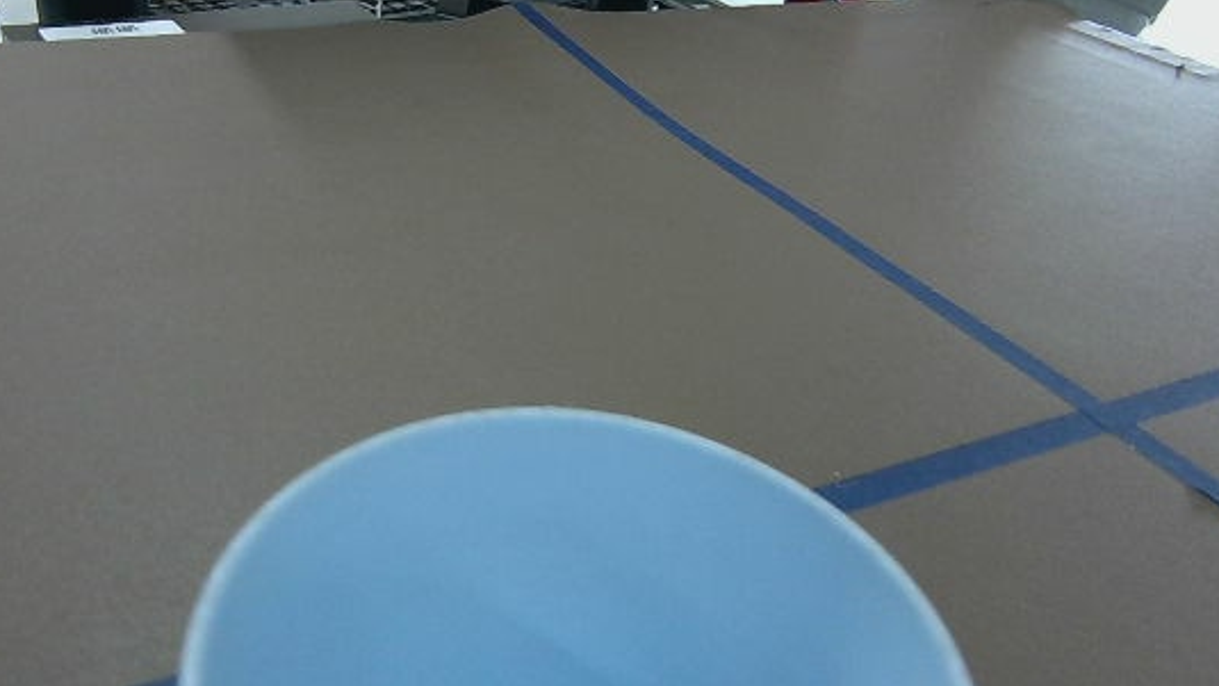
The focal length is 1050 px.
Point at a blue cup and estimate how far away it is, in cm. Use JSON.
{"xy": [509, 618], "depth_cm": 16.3}
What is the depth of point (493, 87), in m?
0.505
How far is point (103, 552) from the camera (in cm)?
22.4
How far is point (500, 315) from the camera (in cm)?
32.2
